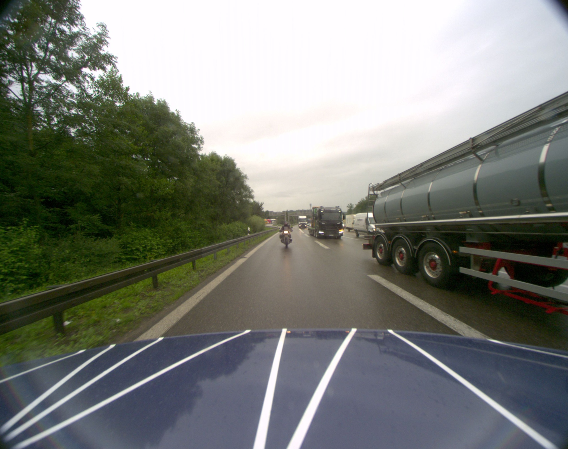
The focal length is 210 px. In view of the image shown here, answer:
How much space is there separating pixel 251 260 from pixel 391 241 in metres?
5.89

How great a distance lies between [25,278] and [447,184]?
40.6ft

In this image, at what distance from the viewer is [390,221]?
23.8 feet

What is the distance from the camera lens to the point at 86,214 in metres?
10.8

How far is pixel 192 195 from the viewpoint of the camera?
16.1 m

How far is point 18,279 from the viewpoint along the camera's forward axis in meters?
6.44

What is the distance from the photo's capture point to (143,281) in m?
4.08

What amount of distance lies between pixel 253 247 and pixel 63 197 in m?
10.8

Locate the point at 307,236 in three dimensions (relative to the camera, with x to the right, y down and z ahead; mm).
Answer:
(2944, 1484, 26015)

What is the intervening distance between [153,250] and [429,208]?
13.1 meters

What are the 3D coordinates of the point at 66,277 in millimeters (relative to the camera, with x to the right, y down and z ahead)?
(-7323, 1775, 6930)

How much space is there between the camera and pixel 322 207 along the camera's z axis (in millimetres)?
21156

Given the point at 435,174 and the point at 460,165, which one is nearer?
the point at 460,165

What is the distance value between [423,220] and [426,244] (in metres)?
0.80

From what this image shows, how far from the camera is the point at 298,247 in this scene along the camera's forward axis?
14189 millimetres

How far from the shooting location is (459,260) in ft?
13.2

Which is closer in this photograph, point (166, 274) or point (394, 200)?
point (166, 274)

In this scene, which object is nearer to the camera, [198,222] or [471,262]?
[471,262]

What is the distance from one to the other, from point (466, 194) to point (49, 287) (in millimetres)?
11843

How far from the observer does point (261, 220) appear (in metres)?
48.7

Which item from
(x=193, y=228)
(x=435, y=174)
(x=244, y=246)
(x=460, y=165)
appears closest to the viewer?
(x=460, y=165)

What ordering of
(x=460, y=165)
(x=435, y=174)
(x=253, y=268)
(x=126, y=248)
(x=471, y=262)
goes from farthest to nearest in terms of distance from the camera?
(x=126, y=248)
(x=253, y=268)
(x=435, y=174)
(x=460, y=165)
(x=471, y=262)

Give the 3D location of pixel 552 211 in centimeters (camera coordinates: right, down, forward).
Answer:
(368, -18, 280)
